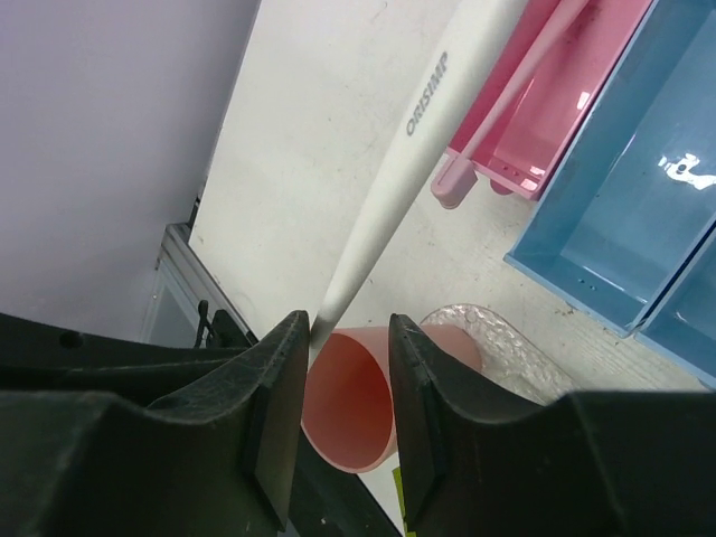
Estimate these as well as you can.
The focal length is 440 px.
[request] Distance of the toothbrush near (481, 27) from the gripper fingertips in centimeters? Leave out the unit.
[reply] 9.8
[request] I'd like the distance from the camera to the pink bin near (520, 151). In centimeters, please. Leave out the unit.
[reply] 31.3
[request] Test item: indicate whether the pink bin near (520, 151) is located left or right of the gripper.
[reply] right
